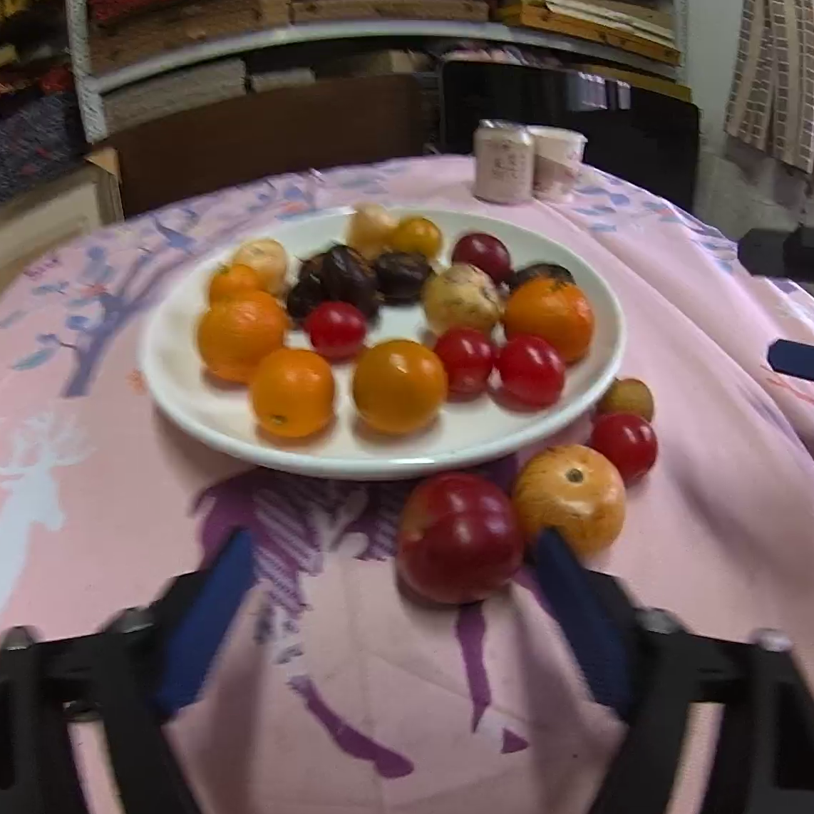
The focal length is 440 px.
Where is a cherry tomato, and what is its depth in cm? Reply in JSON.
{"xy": [532, 371], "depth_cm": 17.3}
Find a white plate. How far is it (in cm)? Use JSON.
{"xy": [469, 431], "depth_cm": 18.0}
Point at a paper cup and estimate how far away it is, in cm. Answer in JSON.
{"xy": [560, 148], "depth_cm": 39.6}
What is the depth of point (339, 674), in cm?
12.2
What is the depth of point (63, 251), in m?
0.448
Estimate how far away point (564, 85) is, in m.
0.882
